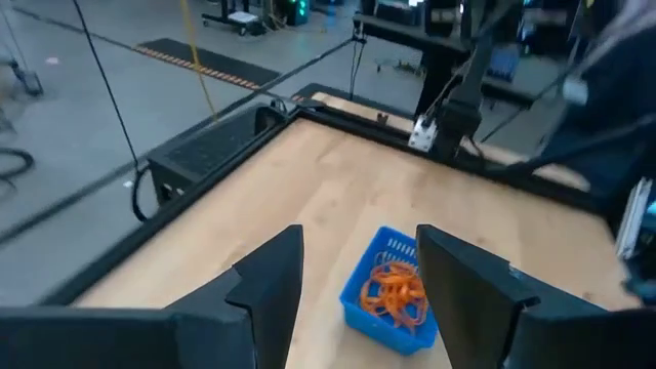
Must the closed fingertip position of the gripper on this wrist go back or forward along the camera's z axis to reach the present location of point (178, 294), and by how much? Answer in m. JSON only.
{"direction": "forward", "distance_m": 0.305}

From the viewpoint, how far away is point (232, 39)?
4007 millimetres

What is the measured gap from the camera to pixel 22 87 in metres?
2.37

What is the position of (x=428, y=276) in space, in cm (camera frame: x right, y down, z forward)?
(2.8, 2.6, 9.6)

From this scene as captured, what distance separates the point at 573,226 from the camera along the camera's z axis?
26.23 inches

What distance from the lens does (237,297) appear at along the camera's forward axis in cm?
6.1

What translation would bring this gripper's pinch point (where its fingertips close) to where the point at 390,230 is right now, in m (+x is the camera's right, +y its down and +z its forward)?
(0.077, 0.043, 0.379)

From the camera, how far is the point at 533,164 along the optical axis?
71.0 centimetres

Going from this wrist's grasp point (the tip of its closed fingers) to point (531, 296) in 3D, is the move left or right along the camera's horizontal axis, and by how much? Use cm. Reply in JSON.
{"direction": "right", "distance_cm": 2.7}

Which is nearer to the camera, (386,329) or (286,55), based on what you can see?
(386,329)

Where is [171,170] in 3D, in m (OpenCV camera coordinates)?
(-0.497, -0.054, 1.031)

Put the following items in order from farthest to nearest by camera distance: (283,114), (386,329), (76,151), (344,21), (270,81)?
(344,21) > (270,81) > (76,151) > (283,114) > (386,329)

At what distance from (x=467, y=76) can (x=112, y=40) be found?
3916 millimetres

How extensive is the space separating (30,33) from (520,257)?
14.403ft

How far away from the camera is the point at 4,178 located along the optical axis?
163.6 centimetres

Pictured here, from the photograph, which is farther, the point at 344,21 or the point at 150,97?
the point at 344,21

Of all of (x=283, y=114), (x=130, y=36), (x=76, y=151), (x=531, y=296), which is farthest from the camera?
(x=130, y=36)

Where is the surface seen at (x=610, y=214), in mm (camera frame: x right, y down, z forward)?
(593, 57, 696)

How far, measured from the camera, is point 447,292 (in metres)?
0.09

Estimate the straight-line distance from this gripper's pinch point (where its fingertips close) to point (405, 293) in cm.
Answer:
36.3

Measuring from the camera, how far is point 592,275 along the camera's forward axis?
561 mm

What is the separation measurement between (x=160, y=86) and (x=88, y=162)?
113.9 cm

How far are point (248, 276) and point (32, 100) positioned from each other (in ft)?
9.92

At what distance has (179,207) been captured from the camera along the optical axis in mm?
519

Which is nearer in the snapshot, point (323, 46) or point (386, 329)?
point (386, 329)

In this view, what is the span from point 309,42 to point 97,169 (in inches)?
131.24

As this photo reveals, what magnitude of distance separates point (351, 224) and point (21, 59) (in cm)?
352.9
